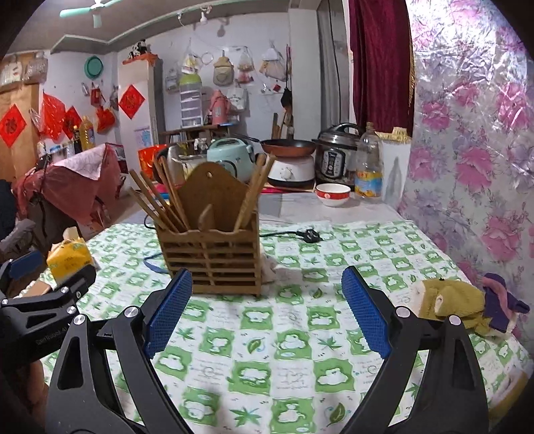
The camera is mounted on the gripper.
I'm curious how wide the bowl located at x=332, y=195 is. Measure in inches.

Just about 4.4 inches.

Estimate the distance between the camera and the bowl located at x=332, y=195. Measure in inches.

25.2 inches from the camera.

